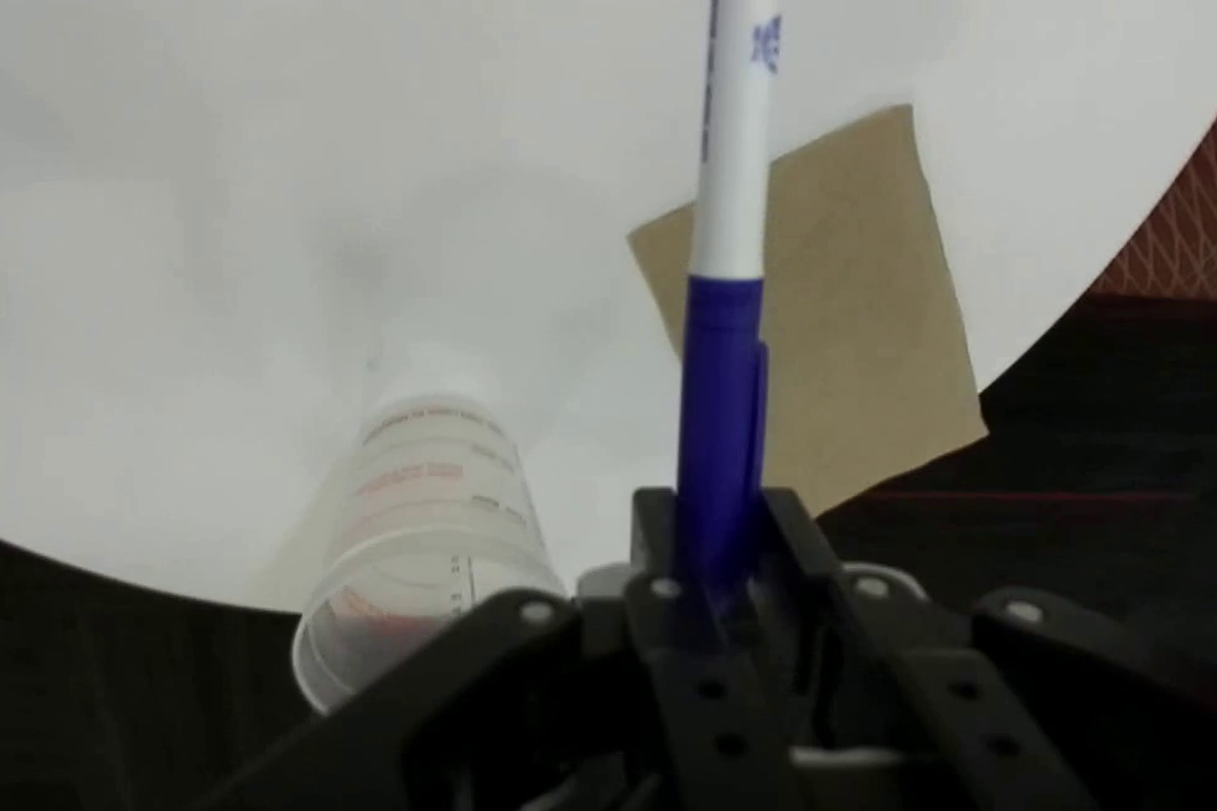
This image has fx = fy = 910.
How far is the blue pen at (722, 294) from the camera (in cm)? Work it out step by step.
True size ~ 1.1 cm
Edges: (688, 293), (761, 297)
Apparent size = sqrt((761 - 688)**2 + (297 - 293)**2) = 73 px
Distance from the camera = focal length * true size / apparent size = 910 * 1.1 / 73 = 13.7 cm
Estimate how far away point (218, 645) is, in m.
1.459
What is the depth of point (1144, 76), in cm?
32.7
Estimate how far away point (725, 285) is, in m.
0.139
